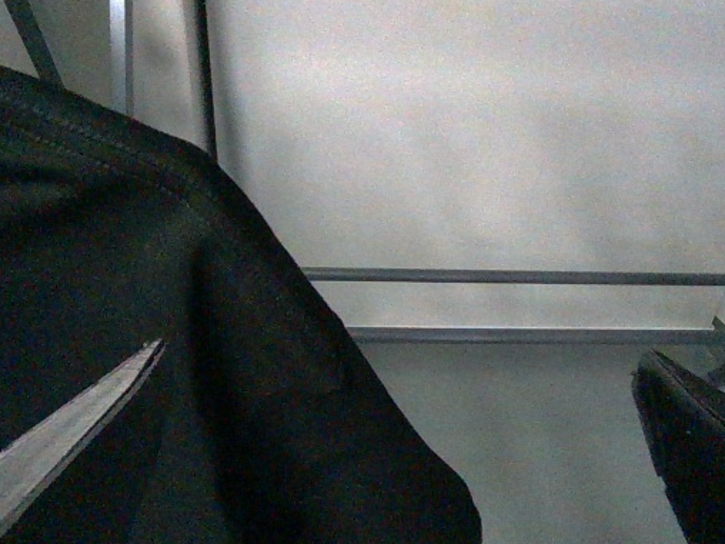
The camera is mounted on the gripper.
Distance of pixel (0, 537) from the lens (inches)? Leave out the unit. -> 2.3
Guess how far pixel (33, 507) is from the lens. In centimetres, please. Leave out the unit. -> 6.2
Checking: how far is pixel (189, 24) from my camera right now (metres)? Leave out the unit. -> 0.988
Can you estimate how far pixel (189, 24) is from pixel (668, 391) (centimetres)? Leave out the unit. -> 106.8
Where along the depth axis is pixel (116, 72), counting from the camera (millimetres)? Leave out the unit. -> 869
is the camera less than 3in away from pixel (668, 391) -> Nope
